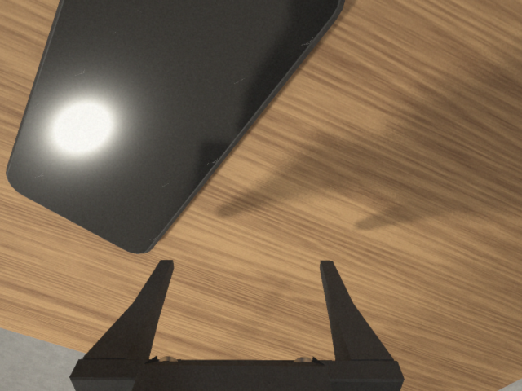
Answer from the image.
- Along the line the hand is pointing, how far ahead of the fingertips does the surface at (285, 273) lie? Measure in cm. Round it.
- 2 centimeters
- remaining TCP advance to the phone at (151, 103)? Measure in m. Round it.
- 0.01 meters
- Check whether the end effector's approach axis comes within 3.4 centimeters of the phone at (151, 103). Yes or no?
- No
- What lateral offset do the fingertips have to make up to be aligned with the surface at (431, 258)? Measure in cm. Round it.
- Right: 9 centimeters
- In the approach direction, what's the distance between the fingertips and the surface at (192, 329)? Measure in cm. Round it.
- 3 centimeters
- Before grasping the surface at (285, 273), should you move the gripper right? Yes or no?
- Yes
